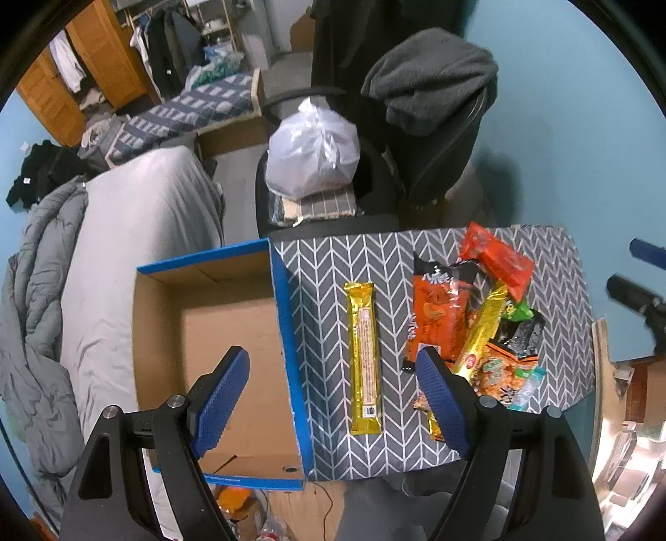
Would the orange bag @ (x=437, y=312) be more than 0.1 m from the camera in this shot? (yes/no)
yes
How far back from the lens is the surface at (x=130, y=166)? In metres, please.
0.868
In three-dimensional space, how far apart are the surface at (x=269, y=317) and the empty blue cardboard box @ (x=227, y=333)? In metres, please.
0.077
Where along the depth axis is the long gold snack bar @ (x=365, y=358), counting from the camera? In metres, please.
0.332
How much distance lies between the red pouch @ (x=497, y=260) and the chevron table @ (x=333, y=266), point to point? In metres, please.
0.263
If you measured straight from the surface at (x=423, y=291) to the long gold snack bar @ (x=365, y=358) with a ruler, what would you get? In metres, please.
0.119
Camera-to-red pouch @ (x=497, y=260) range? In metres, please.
0.334
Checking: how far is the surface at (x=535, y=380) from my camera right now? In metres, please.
0.267
